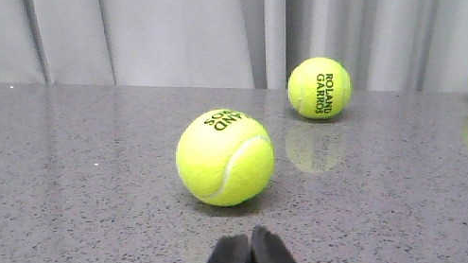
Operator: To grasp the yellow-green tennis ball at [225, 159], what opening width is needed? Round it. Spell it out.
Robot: seven centimetres
